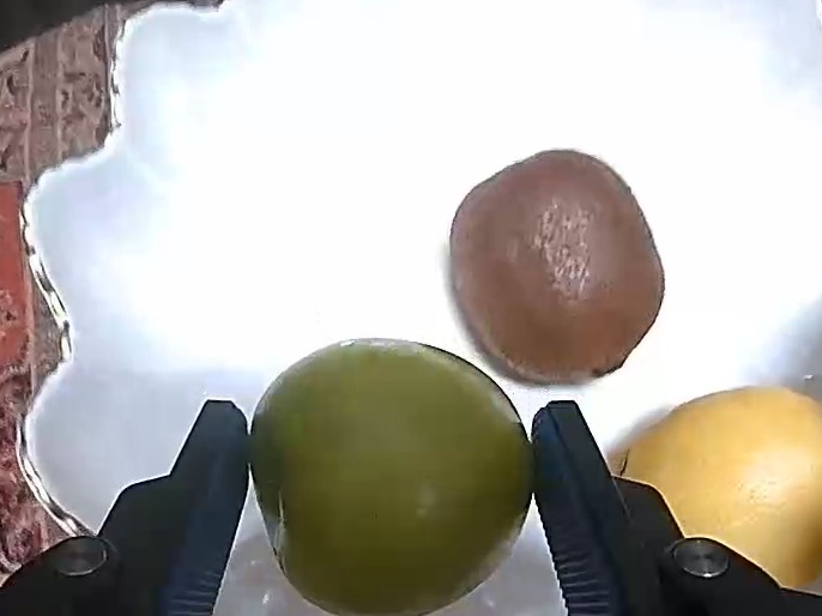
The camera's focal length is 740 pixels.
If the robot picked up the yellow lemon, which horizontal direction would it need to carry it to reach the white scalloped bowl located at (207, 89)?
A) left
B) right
A
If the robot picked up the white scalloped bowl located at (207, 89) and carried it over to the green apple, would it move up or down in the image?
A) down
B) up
A
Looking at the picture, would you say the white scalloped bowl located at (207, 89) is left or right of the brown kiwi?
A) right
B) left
B
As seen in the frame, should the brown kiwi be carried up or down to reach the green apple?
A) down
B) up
A
